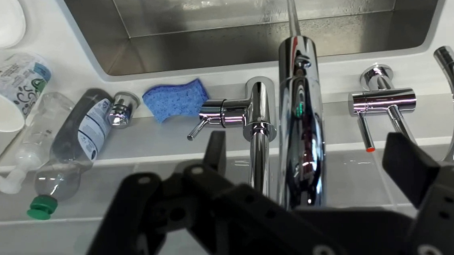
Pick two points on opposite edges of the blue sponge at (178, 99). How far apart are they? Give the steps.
Real size ≈ 11.1 cm
Opposite edges: (147, 106), (207, 94)
Size in the image = √((207 - 147)² + (106 - 94)²) = 61 px
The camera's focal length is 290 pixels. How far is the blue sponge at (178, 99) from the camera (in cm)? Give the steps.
Depth = focal length · real size / size in the image = 290 · 11.1 / 61 = 52.8 cm
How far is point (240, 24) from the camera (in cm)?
64.7
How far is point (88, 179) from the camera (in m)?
0.506
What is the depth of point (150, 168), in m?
0.512
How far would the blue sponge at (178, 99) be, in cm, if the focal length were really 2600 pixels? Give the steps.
Depth = focal length · real size / size in the image = 2600 · 11.1 / 61 = 473.1 cm
